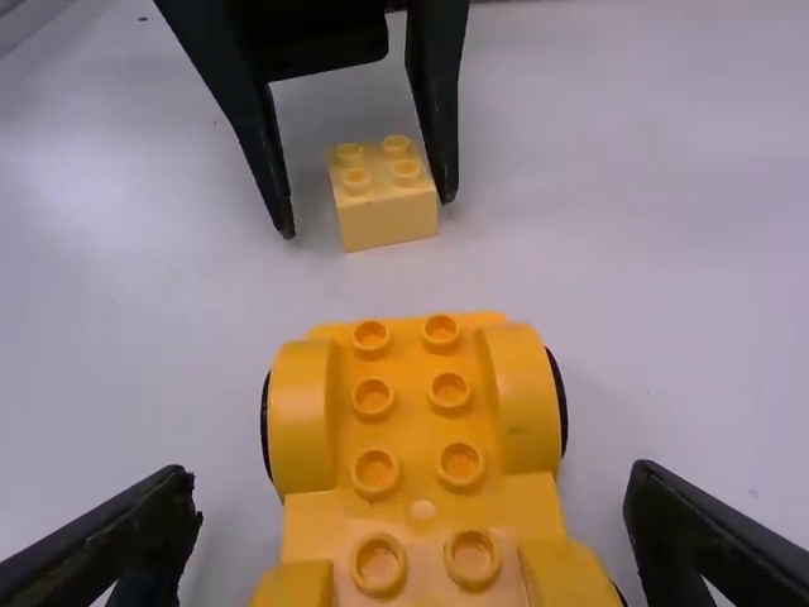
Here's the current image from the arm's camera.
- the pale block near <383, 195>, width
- around 3.1 centimeters
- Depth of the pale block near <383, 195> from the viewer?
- around 15.5 centimeters
